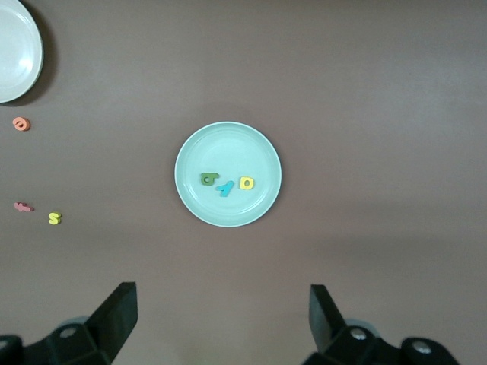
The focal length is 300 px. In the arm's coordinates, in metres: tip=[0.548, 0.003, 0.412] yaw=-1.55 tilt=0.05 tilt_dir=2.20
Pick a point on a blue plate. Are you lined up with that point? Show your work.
Blue plate: at (227, 171)
Spot straight below the gripper: (246, 183)
Gap right in the image ~ -0.038 m
Gap up in the image ~ 0.024 m
Image right, in the arm's axes = (cos(yaw), sin(yaw)) = (cos(-1.55), sin(-1.55)) = (0.021, -1.000)
Image up, in the arm's axes = (-sin(yaw), cos(yaw)) = (1.000, 0.021)
Move = gap right * image right + gap up * image up = -0.038 * (0.021, -1.000) + 0.024 * (1.000, 0.021) = (0.023, 0.039) m
Goal = tip + move = (0.548, 0.003) + (0.023, 0.039) = (0.571, 0.042) m
Length of the move = sqrt(0.023**2 + 0.039**2) = 0.045 m
Lined up (within 0.02 m)? 0.045 >= 0.02, so no
